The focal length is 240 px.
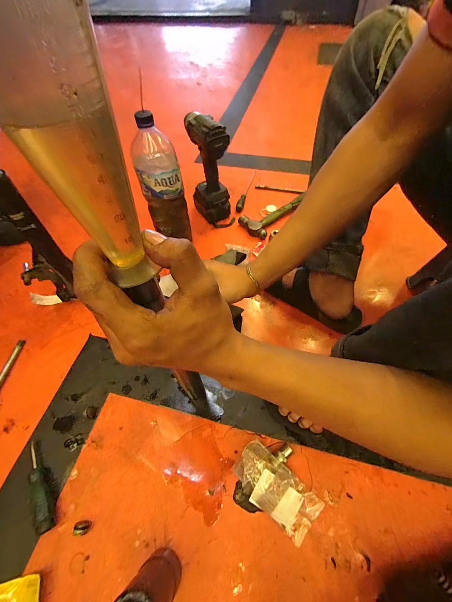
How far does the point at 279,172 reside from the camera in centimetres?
88.8

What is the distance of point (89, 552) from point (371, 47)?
869mm

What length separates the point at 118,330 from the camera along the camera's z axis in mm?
147

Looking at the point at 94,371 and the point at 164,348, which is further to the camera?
the point at 94,371

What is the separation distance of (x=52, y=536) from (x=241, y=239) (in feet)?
2.279

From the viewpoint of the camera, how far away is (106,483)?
40.4 centimetres

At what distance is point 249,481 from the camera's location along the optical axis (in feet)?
1.259

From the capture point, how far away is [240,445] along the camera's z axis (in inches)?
16.90

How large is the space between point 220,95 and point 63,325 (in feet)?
5.101

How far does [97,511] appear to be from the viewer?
1.265ft

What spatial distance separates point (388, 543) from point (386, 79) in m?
0.702

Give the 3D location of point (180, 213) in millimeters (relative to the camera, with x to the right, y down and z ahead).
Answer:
(-110, -210, 589)

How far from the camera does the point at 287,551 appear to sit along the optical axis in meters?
0.352

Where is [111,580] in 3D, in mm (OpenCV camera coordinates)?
(-160, 391, 342)

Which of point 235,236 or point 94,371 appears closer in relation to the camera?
point 94,371

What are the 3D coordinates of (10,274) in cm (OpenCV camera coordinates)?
(-58.1, -7.2, 65.9)

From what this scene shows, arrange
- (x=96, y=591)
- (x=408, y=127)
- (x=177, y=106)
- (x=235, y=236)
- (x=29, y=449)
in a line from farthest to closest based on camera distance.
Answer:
(x=177, y=106)
(x=235, y=236)
(x=29, y=449)
(x=96, y=591)
(x=408, y=127)

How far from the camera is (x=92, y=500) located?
1.285ft

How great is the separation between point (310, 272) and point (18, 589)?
66.3cm

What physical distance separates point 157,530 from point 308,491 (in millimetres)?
238

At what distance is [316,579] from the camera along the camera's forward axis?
0.342 metres

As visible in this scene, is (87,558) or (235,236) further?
(235,236)

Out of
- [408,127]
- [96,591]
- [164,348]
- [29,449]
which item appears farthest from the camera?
[29,449]
